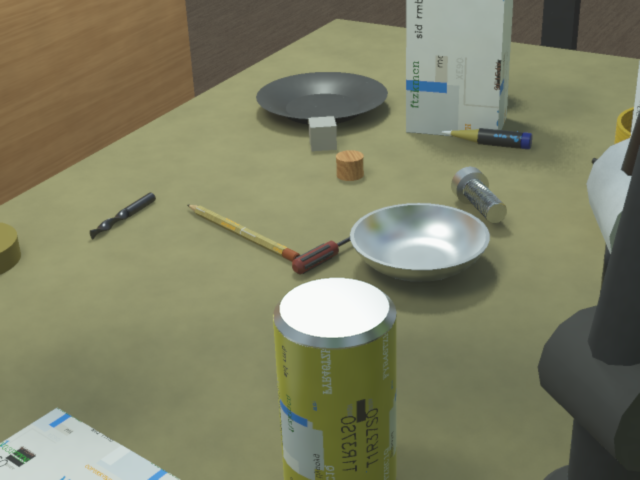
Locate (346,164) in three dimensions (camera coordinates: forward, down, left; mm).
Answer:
(959, -70, -25)

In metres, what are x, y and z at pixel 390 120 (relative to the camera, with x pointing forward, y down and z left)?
(1.094, -0.127, -0.075)

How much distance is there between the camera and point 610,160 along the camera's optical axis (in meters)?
0.631

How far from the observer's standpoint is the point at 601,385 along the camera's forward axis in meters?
0.474

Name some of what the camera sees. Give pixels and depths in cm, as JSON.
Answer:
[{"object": "can", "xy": [337, 381], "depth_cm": 53.2}, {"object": "bolt", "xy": [478, 194], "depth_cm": 88.3}]

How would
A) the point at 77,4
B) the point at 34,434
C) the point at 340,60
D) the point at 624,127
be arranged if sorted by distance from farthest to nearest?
the point at 77,4 → the point at 340,60 → the point at 624,127 → the point at 34,434

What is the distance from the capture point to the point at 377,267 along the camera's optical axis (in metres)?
0.784

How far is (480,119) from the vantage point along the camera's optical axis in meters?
1.032

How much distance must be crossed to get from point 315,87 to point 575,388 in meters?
0.730

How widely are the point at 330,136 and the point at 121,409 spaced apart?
1.421 ft

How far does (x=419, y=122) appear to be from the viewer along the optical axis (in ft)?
3.458

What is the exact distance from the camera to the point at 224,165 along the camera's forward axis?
1.008 meters

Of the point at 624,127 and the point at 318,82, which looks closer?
the point at 624,127

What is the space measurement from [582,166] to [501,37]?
0.146 meters

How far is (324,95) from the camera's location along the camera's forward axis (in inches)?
45.46

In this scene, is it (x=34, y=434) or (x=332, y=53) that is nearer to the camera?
(x=34, y=434)

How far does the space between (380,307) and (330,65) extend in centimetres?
75.1

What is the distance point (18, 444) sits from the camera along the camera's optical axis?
0.615 metres
